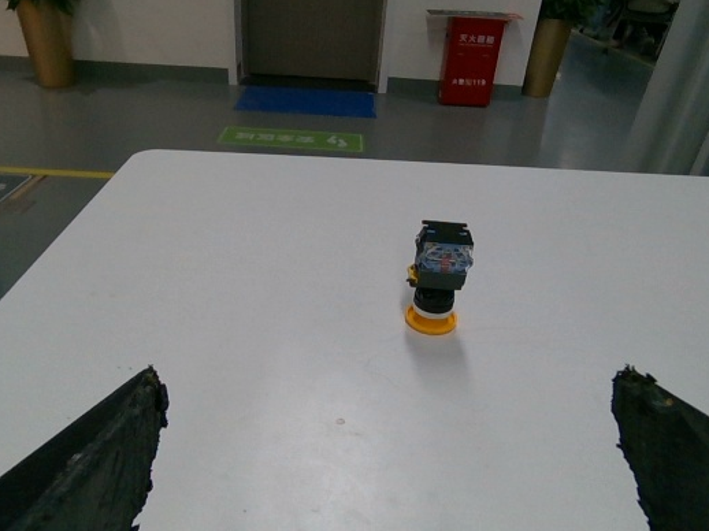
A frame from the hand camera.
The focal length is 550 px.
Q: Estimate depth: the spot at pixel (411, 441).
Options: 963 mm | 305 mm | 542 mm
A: 305 mm
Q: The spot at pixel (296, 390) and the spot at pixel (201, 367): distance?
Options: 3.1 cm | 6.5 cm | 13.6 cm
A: 6.5 cm
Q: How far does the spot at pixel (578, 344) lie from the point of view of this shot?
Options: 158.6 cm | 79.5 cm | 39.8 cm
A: 39.8 cm
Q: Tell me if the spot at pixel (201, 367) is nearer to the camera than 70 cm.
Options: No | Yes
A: Yes
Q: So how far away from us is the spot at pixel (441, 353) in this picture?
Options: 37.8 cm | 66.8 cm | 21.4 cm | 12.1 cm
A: 37.8 cm
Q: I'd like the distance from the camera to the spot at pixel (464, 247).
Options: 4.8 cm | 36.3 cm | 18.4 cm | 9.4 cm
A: 36.3 cm
